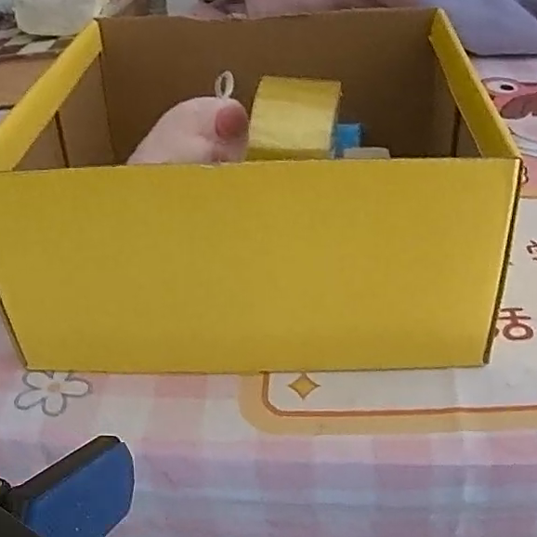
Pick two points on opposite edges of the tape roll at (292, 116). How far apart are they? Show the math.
True size ≈ 4.4 cm
Edges: (249, 117), (335, 123)
Size in the image = √((335 - 249)² + (123 - 117)²) = 86 px
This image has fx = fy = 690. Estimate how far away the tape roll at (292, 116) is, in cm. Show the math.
Distance from the camera = focal length · true size / size in the image = 690 · 4.4 / 86 = 35.3 cm
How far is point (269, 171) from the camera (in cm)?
26.5
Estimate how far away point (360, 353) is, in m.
0.33
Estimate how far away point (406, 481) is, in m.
0.30
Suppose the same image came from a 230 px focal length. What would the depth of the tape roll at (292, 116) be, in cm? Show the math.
Distance from the camera = focal length · true size / size in the image = 230 · 4.4 / 86 = 11.8 cm
